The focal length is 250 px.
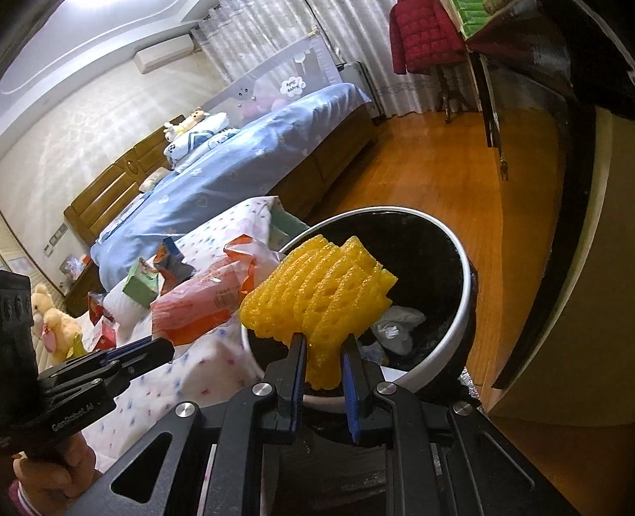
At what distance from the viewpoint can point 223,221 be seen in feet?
1.241

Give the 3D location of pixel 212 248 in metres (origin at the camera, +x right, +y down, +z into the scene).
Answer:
(-0.141, -0.014, 0.321)

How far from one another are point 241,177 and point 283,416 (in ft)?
2.889

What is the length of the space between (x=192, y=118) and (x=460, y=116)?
2.148 meters

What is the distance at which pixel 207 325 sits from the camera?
6.00 inches

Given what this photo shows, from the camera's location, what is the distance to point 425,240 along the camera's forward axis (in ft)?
0.743

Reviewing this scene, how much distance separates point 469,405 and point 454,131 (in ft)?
6.167

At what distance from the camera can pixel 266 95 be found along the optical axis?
184.7cm

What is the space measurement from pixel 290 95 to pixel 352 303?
6.959ft

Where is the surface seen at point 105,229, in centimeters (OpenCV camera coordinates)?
(-193.2, -30.2, 171.7)

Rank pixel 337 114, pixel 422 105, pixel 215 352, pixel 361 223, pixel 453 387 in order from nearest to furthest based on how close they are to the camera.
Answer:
1. pixel 453 387
2. pixel 215 352
3. pixel 361 223
4. pixel 337 114
5. pixel 422 105

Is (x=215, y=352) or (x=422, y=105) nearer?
(x=215, y=352)

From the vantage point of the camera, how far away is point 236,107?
81.12 inches

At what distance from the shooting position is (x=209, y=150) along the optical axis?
5.448ft

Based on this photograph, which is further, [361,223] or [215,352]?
[361,223]

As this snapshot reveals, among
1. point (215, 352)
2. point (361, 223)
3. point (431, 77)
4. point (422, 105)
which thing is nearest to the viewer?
point (215, 352)

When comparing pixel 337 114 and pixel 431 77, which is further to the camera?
pixel 431 77

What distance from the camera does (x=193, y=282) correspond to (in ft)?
0.509

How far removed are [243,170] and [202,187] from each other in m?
0.171

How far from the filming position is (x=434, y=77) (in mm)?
1622

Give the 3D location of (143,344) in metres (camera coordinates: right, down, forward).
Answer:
(-0.119, 0.057, 0.136)

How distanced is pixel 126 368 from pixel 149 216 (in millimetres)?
707

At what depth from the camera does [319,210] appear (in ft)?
4.195
